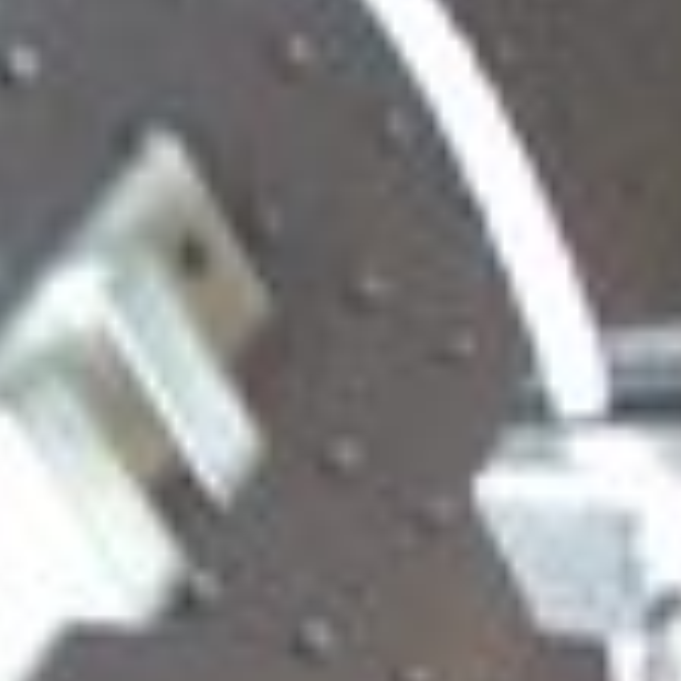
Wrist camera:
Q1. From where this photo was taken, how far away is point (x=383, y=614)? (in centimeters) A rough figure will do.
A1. 23

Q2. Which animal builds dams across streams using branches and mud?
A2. The beaver

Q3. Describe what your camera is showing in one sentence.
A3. A blurry close-up shows a dark surface with rows of small holes or bumps, a pale angular part with a hole in it on the left, and a curved white cable or tube running into a silvery-white block on the right.

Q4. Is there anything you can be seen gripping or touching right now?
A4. Nothing that can be made out

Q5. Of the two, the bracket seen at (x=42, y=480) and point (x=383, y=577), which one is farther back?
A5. point (x=383, y=577)

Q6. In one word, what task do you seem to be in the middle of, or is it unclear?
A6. Unclear

